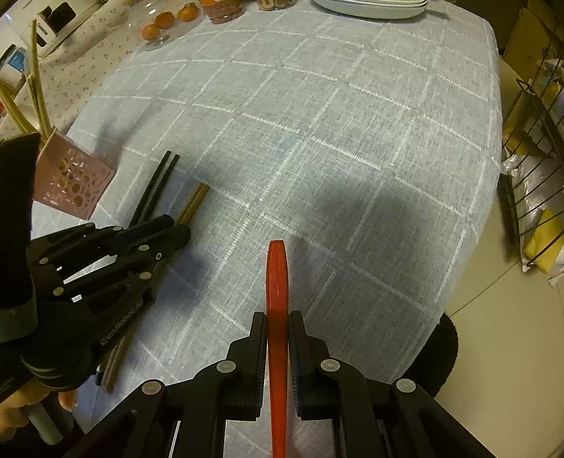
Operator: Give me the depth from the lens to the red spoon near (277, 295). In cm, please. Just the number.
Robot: 11.6
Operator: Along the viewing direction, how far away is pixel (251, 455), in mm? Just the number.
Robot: 123
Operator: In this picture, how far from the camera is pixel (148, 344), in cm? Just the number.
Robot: 16.5
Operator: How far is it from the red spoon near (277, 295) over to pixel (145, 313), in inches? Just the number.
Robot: 5.1
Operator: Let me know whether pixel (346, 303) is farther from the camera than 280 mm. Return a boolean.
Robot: false
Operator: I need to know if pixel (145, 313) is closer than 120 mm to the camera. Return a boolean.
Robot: false
